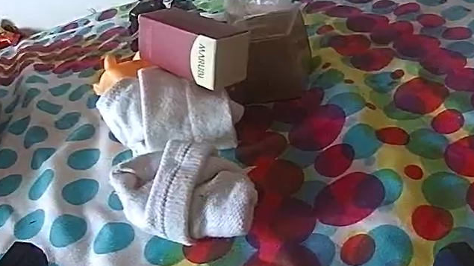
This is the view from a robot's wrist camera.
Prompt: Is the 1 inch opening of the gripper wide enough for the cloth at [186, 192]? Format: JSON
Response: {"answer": false}

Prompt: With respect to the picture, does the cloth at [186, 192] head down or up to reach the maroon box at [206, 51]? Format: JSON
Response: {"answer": "up"}

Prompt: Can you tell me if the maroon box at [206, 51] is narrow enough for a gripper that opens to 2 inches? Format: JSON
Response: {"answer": true}

